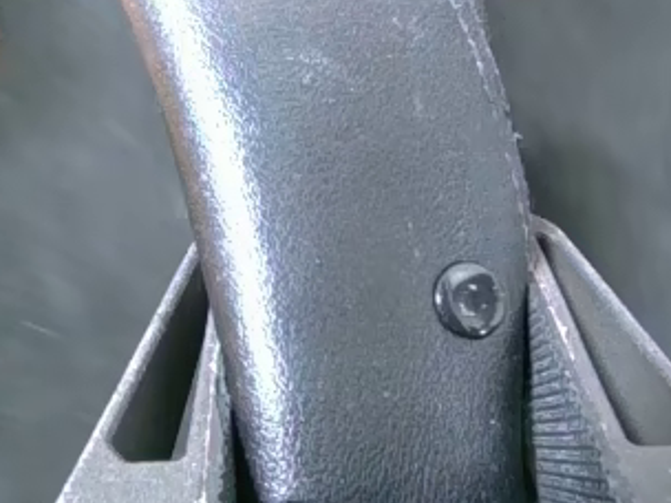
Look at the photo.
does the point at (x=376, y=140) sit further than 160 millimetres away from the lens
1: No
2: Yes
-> 1
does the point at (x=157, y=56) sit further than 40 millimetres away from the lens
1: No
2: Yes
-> 2
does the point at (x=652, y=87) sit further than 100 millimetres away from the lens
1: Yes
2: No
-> 1
